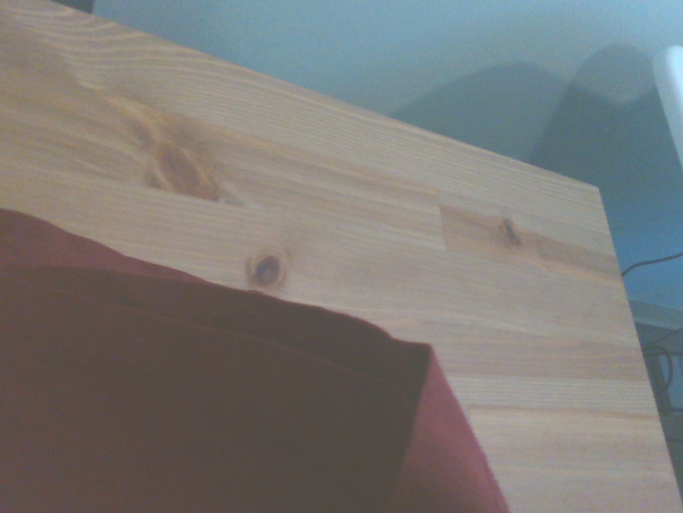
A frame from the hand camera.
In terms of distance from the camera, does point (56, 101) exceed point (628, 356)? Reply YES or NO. NO
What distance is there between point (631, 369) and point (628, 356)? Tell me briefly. approx 10 mm
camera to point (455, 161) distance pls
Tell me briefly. About 454 mm from the camera.
